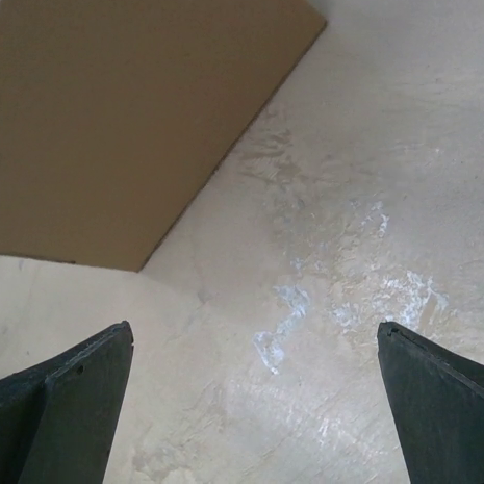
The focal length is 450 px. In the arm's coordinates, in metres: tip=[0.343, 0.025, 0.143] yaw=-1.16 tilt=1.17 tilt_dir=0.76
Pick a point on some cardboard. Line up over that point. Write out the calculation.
Cardboard: pixel (101, 83)
Going straight down, the gripper lands at: (409, 329)
Offset right in the picture ≈ -0.127 m
Offset up in the picture ≈ 0.142 m
Picture right, in the arm's axes = (cos(yaw), sin(yaw)) = (cos(-1.16), sin(-1.16)) = (0.399, -0.917)
Picture up, in the arm's axes = (-sin(yaw), cos(yaw)) = (0.917, 0.399)
Move = offset right * picture right + offset up * picture up = -0.127 * (0.399, -0.917) + 0.142 * (0.917, 0.399) = (0.080, 0.173) m
New position = tip + move = (0.343, 0.025) + (0.080, 0.173) = (0.423, 0.198) m
Length of the move = sqrt(0.080^2 + 0.173^2) = 0.191 m
Lined up before the move (within 0.02 m)? 0.191 >= 0.02, so no
